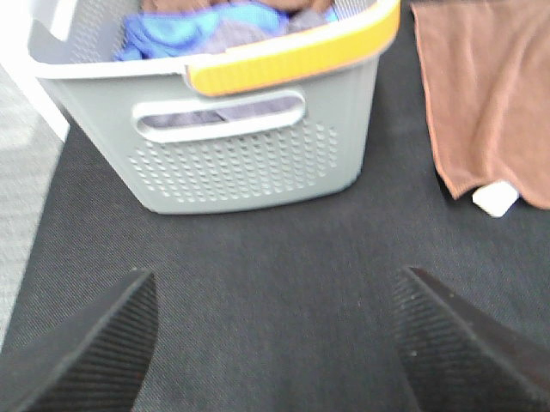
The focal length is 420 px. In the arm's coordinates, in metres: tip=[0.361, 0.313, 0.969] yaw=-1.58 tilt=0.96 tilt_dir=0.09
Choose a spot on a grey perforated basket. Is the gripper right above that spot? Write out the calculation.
Grey perforated basket: at (301, 154)
Spot straight below the gripper: (309, 408)
Gap right in the image ~ 0.004 m
Gap up in the image ~ 0.181 m
Image right, in the arm's axes = (cos(yaw), sin(yaw)) = (cos(-1.58), sin(-1.58)) = (-0.009, -1.000)
Image up, in the arm's axes = (-sin(yaw), cos(yaw)) = (1.000, -0.009)
Move = gap right * image right + gap up * image up = 0.004 * (-0.009, -1.000) + 0.181 * (1.000, -0.009) = (0.181, -0.006) m
Goal = tip + move = (0.361, 0.313) + (0.181, -0.006) = (0.542, 0.307) m
Length of the move = sqrt(0.181**2 + (-0.006)**2) = 0.181 m
Lined up (within 0.02 m)? 0.181 >= 0.02, so no
